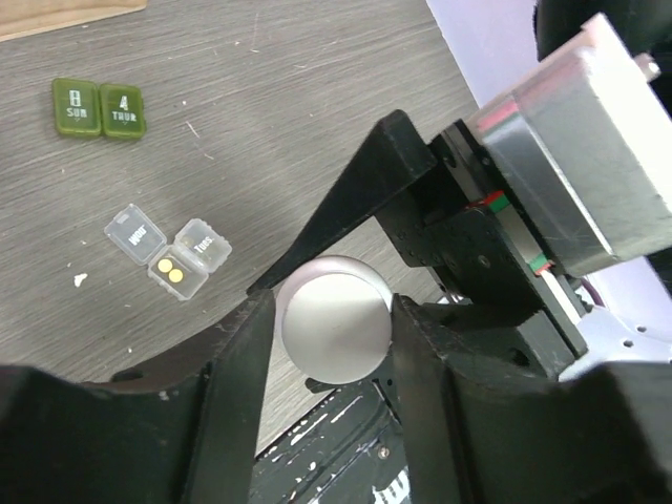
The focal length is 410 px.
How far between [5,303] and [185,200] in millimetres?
142

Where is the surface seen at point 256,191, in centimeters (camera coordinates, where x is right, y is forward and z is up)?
(-7.2, 37.5, 5.7)

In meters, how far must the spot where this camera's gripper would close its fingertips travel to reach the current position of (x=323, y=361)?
0.022

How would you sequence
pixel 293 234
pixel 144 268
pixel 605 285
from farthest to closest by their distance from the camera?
pixel 605 285 → pixel 293 234 → pixel 144 268

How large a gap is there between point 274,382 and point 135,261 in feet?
0.495

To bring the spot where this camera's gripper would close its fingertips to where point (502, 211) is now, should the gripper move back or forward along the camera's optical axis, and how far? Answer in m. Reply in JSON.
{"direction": "back", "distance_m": 0.020}

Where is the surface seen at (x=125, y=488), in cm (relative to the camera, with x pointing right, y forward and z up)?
(-2.6, 5.0, -2.9)

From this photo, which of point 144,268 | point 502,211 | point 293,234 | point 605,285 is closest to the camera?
point 502,211

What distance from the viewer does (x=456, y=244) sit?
0.516ft

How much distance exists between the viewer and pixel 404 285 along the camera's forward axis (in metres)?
0.441

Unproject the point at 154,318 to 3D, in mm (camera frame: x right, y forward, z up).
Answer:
(-140, 316, -50)

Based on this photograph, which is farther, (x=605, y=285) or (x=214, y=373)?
(x=605, y=285)

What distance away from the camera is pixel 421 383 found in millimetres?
97

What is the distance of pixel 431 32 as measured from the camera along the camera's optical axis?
534 millimetres

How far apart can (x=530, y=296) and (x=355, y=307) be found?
0.190 feet

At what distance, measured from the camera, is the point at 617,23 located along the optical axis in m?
0.136

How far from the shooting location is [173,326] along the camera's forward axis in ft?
1.055

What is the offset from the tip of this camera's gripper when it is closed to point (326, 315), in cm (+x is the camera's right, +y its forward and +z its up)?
(-0.1, -0.5, -0.5)

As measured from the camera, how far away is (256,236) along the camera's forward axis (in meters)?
0.368

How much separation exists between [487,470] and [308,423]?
0.323 metres

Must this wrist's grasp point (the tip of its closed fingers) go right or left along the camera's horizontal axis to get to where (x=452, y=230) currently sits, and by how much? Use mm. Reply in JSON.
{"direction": "right", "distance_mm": 45}

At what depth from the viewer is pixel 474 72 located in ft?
1.828

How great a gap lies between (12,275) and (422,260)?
0.274m

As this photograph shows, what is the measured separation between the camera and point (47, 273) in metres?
0.287

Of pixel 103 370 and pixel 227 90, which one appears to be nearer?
pixel 103 370

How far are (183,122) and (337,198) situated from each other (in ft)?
0.824

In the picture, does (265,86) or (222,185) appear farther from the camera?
(265,86)
